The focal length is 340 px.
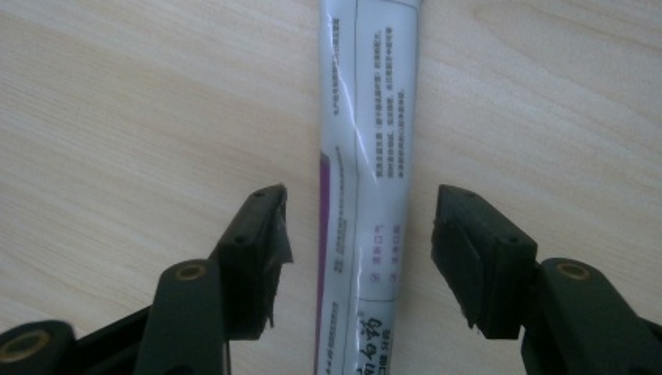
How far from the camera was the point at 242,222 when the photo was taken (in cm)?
8.0

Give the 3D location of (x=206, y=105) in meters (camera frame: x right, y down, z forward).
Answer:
(-0.055, -0.037, 0.151)

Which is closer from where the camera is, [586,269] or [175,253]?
[586,269]

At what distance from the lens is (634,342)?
5.0 centimetres

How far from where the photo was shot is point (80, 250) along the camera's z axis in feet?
0.55

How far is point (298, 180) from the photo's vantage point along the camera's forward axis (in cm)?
14.8

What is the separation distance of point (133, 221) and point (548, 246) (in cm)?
18.4

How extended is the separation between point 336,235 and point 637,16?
135 millimetres

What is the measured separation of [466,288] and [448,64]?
92 mm

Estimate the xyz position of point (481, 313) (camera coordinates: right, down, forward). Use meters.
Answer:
(0.033, 0.028, 0.074)

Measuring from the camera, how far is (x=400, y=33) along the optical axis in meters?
0.12

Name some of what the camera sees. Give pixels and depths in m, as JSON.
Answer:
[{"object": "toothpaste tube", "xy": [367, 157], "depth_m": 0.115}]

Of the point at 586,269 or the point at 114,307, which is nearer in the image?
the point at 586,269

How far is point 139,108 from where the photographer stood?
15.6 cm

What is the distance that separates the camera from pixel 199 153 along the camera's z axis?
154 mm

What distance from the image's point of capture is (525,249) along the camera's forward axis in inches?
2.69

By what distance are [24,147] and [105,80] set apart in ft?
0.19

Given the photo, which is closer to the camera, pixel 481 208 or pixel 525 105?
pixel 481 208
